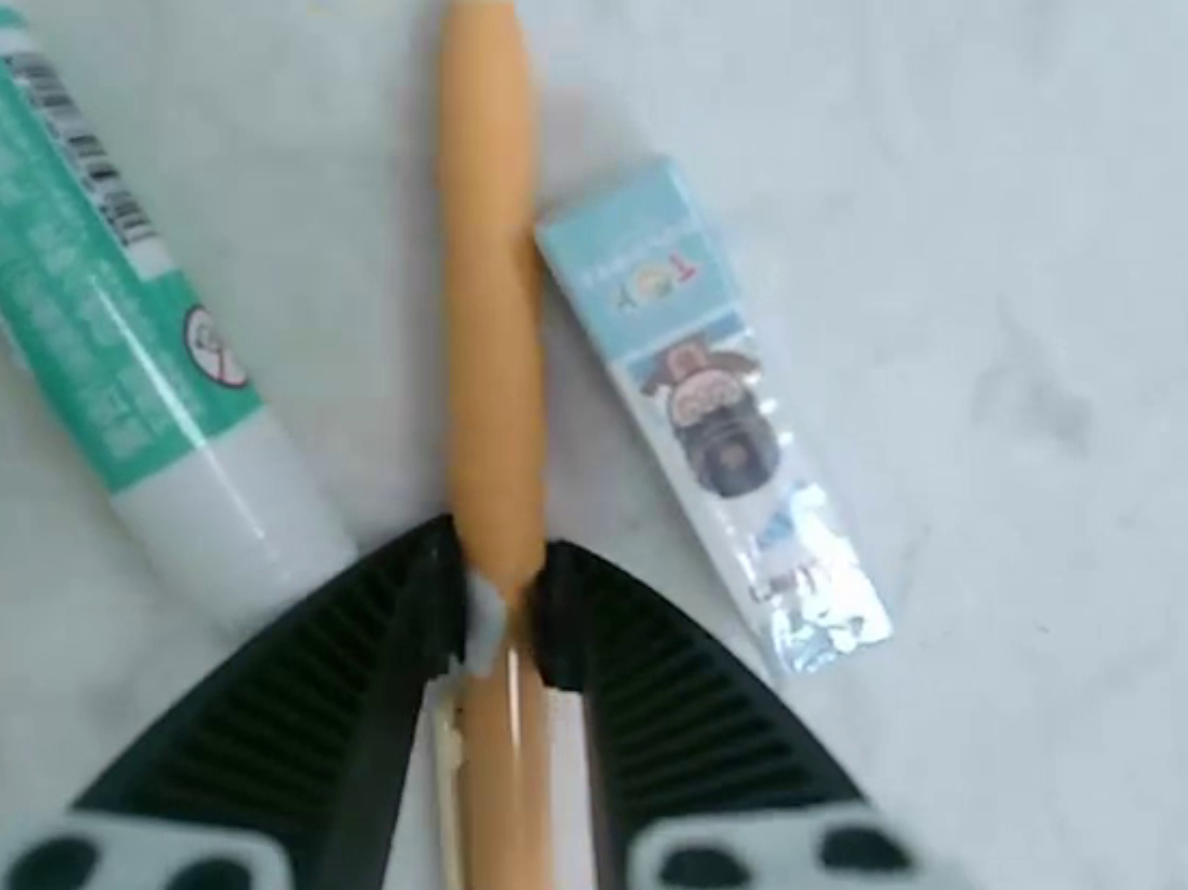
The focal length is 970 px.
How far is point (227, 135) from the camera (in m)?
0.117
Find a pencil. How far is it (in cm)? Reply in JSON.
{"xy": [482, 85], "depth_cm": 11.4}
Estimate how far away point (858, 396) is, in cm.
12.5
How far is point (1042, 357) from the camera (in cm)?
12.4
